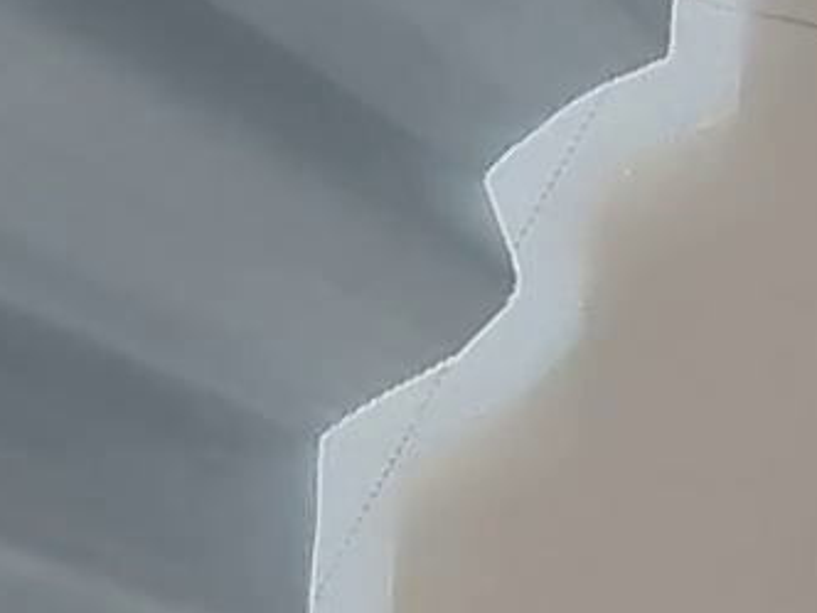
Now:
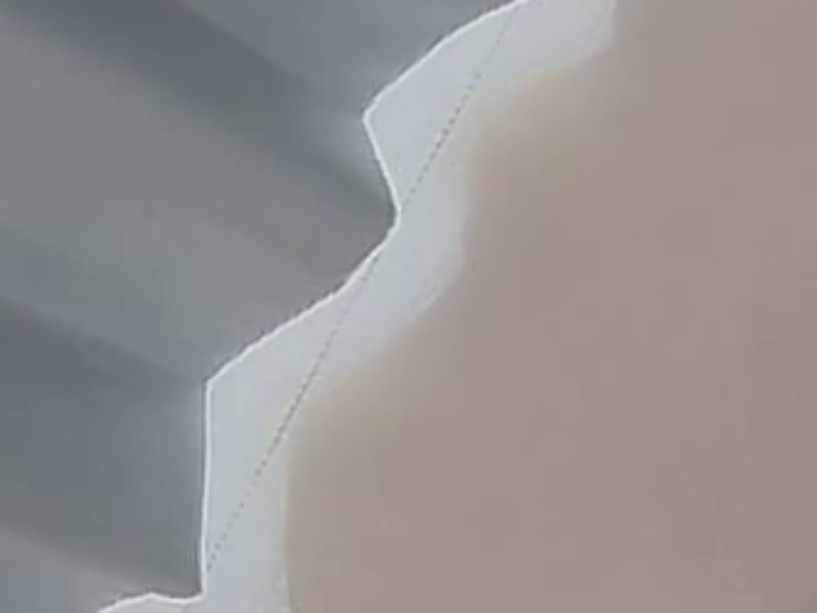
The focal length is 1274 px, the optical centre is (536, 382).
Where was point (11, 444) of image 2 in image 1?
[126, 491]
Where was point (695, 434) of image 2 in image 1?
[803, 496]
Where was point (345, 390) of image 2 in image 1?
[453, 445]
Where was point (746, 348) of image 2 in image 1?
out of view
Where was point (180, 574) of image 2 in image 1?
out of view
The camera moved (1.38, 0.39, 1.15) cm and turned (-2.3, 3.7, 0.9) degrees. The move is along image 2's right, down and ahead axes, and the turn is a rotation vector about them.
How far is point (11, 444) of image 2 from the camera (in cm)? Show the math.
In image 1: (126, 491)
Lens distortion: too large to triangulate
Estimated depth ~ 62.9 cm
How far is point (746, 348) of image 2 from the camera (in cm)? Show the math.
In image 1: out of view, so can't triangulate
Estimated depth ~ 55.1 cm
